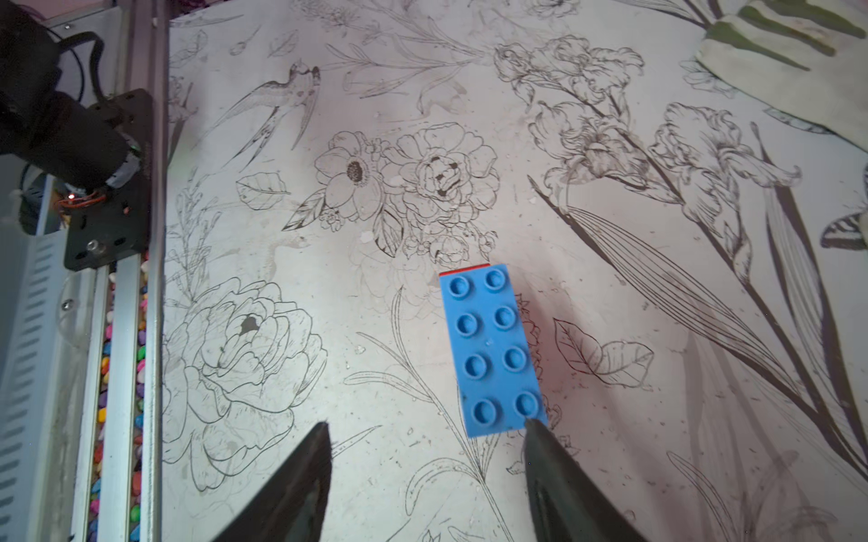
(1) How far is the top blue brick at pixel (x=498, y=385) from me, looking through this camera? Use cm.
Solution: I'd estimate 12.2 centimeters.
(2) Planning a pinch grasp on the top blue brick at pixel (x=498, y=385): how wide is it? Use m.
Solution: Approximately 0.031 meters.
